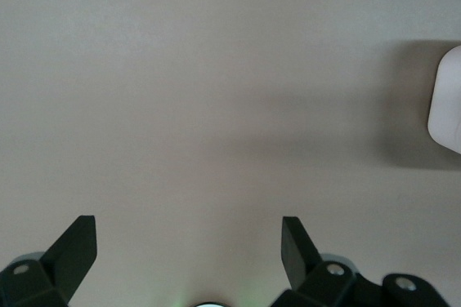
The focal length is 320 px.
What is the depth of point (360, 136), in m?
0.63
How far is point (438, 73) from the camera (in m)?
0.59
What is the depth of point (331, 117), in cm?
62.3
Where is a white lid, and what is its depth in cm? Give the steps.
Location: (448, 111)
Edges: (447, 52), (447, 148)
Apparent span = 148 - 52 = 96 px
Actual span ≈ 17.7 cm
Distance = focal length * actual span / apparent span = 320 * 17.7 / 96 = 59.0 cm
